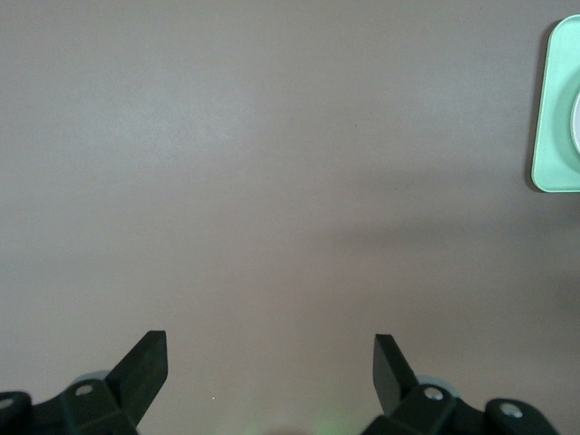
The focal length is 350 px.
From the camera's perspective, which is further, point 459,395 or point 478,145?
point 459,395

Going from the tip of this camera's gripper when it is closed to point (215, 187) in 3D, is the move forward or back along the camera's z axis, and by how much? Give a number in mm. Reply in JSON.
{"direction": "forward", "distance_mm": 419}

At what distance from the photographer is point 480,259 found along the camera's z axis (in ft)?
1.99

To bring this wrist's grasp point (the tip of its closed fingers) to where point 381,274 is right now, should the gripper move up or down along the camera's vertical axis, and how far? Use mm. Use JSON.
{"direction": "down", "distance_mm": 30}

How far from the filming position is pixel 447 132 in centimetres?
56.7

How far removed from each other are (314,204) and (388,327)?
0.26 metres

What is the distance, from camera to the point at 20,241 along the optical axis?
1.973 feet

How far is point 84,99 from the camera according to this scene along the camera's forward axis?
1.823 ft

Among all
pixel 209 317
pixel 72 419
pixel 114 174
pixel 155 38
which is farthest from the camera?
pixel 209 317

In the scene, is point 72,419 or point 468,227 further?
point 468,227

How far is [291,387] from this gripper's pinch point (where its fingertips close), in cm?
55.1

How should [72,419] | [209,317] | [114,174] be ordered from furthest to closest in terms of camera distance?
[209,317], [114,174], [72,419]

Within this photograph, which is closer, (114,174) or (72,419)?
(72,419)

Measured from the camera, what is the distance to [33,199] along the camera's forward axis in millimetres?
587

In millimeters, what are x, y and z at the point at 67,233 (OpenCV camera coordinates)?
(-387, 21, 599)

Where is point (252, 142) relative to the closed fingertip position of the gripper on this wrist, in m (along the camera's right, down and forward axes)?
(-0.055, -0.190, 0.405)

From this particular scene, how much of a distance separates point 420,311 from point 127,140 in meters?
0.58

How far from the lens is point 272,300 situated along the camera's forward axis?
24.48 inches

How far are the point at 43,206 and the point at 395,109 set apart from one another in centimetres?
60.6

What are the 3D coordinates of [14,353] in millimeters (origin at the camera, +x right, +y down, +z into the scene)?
(-514, 244, 643)

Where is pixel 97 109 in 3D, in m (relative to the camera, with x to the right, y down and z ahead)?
(-0.313, -0.180, 0.559)

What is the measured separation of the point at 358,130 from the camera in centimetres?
56.6

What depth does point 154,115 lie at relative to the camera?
0.56m

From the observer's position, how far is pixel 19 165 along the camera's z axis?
576 millimetres

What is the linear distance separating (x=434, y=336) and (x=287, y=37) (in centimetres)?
56.9

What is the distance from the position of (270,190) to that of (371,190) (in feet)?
0.55

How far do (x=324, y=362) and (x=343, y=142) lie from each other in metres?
0.40
